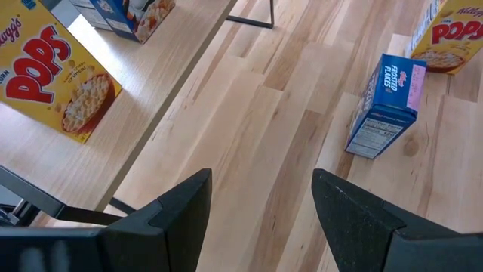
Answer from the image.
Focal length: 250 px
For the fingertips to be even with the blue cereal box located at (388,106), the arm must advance 13.4 centimeters.
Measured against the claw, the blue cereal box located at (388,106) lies right.
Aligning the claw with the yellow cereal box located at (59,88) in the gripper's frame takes 16.3 centimeters to the left and 2.6 centimeters up.
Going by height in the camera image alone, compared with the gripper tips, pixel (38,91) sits higher.
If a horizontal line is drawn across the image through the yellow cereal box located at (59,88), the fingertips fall below it.
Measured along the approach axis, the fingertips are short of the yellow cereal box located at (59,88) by 10.6 centimeters.
